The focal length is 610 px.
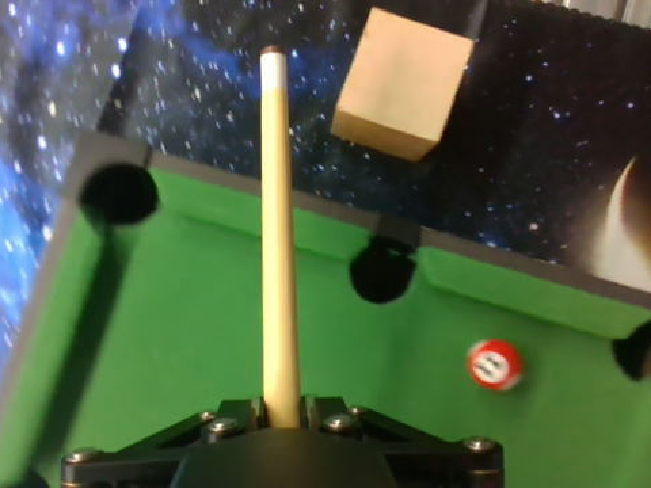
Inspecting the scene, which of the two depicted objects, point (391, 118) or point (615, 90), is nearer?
point (391, 118)

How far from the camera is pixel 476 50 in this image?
0.39 metres

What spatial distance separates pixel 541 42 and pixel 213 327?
266mm

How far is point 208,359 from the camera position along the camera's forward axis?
1.054ft

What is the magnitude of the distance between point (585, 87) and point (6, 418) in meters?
0.38

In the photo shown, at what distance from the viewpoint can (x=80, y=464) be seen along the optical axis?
11.6 centimetres

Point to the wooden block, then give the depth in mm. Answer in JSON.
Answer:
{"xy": [403, 82], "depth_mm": 326}

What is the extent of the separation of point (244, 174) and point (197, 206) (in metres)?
0.07

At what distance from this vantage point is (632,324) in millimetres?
315

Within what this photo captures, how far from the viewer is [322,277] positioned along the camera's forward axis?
32.5cm

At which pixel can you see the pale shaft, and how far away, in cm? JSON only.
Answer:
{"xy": [277, 216], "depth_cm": 18.5}

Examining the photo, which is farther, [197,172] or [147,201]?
[147,201]

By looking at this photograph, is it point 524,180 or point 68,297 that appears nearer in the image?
point 68,297

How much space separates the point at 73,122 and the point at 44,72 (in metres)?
0.04

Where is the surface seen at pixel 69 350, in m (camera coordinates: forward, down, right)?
(0.307, 0.054, -0.130)

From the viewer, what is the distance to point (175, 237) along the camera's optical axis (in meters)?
0.32

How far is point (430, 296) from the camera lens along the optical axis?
327 mm

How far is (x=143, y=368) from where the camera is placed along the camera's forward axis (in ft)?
1.05

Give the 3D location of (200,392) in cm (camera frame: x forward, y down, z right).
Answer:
(32.1, 7.8, -6.6)
